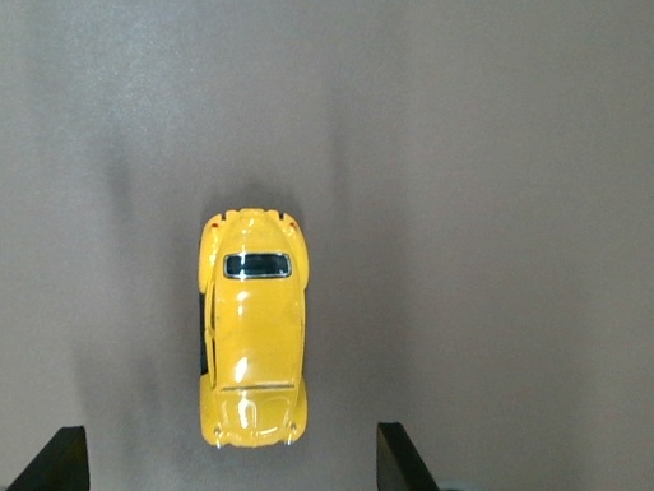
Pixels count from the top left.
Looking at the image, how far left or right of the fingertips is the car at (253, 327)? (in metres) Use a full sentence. The arm's lateral step to align the jaws with the car at (253, 327) is 0.006 meters right.
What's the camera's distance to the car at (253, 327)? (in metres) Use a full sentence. Seen from the camera, the car at (253, 327) lies at a depth of 0.199 meters.
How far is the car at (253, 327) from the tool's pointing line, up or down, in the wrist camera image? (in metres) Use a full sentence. The vertical component of the car at (253, 327)'s offset from the gripper axis, in the wrist image, is 0.025 meters up.
